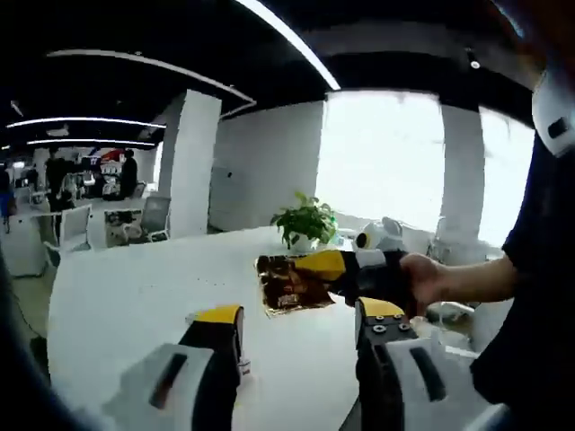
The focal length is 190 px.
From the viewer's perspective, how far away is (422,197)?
1.965 metres

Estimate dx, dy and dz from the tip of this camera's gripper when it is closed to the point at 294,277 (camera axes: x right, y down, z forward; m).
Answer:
(0.005, 0.006, 0.044)

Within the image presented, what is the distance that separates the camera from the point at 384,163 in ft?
7.257

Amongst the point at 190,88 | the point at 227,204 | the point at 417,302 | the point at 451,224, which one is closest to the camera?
the point at 417,302

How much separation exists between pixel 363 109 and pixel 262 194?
2109 mm

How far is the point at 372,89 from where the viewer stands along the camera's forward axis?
211.3 centimetres

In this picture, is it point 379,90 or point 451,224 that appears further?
point 379,90

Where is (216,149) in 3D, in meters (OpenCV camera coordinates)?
(-1.643, -1.464, 3.805)

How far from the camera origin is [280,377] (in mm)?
298

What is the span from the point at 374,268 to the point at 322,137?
2760mm

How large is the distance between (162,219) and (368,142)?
2777mm

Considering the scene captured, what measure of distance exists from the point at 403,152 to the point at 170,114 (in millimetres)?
3742

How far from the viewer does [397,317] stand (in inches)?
2.90

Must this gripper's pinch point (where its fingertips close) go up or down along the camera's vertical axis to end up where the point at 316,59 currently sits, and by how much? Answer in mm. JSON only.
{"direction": "up", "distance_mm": 1726}

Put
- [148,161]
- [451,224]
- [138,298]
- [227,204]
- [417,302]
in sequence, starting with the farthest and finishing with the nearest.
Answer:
[148,161] → [227,204] → [451,224] → [138,298] → [417,302]

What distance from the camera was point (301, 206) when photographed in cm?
118.0

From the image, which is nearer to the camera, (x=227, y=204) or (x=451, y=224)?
(x=451, y=224)

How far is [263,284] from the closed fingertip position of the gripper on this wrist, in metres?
0.041

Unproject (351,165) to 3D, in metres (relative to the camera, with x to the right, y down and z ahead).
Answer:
(0.838, -0.689, 2.467)

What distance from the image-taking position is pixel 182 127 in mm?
2320

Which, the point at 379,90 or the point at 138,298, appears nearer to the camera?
the point at 138,298

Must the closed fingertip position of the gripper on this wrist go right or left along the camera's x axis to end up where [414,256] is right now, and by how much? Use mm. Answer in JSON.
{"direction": "right", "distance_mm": 155}

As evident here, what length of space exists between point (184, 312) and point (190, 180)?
2.672m

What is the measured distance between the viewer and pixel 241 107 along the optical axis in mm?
3305

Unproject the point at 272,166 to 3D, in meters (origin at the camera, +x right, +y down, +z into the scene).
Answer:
(-0.304, -0.810, 3.059)

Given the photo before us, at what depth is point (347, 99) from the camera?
2.390 metres

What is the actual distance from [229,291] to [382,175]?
2298 mm
